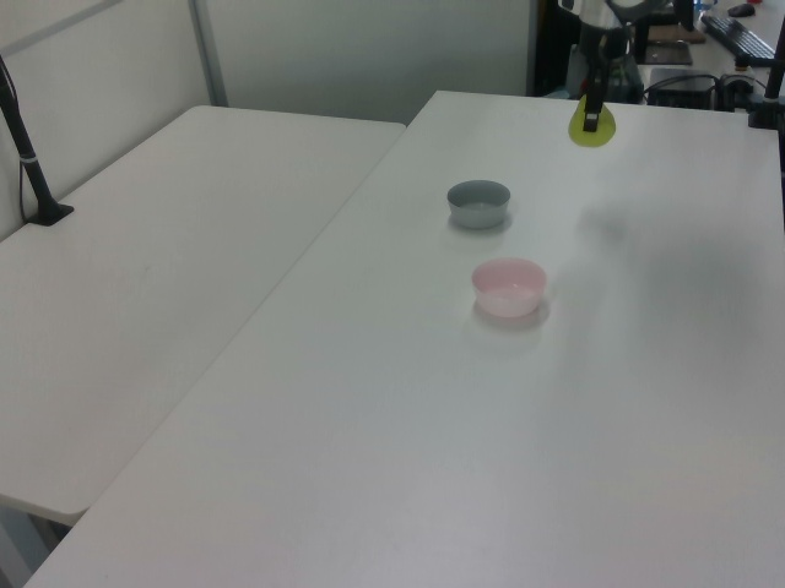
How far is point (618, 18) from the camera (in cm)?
113.7
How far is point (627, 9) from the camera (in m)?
1.015
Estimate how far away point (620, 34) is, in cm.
116.3
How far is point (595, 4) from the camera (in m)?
1.132
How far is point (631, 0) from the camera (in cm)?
100.2
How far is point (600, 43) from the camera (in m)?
1.170
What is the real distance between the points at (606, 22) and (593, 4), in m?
0.035
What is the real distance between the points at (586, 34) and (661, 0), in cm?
19.4
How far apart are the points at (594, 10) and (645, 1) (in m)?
0.151
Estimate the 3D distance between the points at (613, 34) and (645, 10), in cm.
15.2
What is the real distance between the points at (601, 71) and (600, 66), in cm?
0.8
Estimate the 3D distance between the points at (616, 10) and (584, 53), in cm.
16.2
